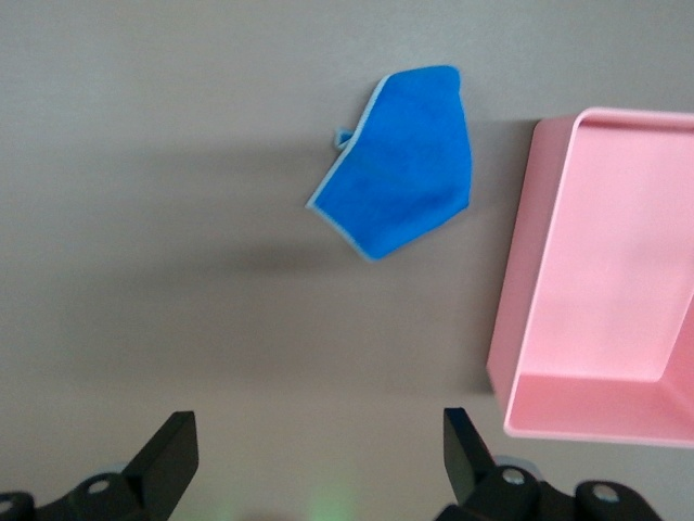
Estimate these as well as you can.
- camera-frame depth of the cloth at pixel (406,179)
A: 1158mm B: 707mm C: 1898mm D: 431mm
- D: 431mm
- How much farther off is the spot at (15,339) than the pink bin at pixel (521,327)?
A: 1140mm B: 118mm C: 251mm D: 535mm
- B: 118mm
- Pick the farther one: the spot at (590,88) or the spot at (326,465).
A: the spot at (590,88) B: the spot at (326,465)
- B: the spot at (326,465)
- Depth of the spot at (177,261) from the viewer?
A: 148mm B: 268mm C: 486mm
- C: 486mm
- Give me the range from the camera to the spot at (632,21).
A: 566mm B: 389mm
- B: 389mm
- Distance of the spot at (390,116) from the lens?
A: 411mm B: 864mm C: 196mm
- A: 411mm
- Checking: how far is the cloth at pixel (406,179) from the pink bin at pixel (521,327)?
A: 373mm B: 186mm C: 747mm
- B: 186mm
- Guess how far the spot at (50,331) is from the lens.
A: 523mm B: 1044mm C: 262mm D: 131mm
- A: 523mm
